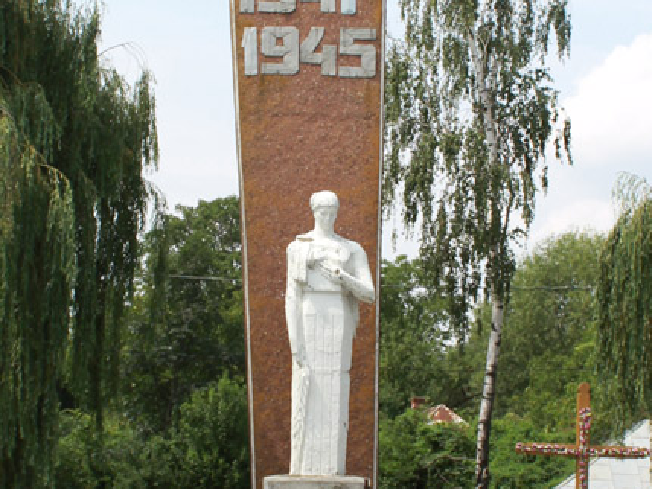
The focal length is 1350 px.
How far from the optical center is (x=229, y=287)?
3418cm

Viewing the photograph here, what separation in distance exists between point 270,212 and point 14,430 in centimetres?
328

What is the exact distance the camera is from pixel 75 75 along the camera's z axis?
14212mm

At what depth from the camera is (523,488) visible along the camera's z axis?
24.7 metres

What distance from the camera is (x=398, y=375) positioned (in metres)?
38.1

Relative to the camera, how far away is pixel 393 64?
2023 centimetres

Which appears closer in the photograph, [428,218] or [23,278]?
[23,278]

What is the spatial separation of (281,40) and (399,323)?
84.7 ft

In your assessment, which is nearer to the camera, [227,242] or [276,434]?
[276,434]

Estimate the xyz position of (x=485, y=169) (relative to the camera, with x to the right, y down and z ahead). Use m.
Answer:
(2.32, -1.09, 19.63)

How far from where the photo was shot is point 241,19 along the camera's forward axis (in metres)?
13.8

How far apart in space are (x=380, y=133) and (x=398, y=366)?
24.8 metres

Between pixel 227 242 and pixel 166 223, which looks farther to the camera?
pixel 227 242

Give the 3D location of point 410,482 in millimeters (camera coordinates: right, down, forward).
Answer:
(1309, 3680, 20968)

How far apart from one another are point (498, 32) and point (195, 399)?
8.13 m

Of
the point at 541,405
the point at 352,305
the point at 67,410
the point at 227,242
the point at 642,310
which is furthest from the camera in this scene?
the point at 541,405

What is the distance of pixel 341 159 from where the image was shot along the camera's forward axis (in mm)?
13563

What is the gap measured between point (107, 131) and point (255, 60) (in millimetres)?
1889

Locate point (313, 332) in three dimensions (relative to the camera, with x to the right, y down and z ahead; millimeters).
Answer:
(-114, 773, 11825)

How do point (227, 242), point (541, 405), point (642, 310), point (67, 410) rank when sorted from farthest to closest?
point (541, 405), point (227, 242), point (67, 410), point (642, 310)

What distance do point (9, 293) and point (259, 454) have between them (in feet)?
10.0

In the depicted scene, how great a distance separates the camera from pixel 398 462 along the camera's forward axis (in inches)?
829

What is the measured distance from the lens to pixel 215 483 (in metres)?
22.0
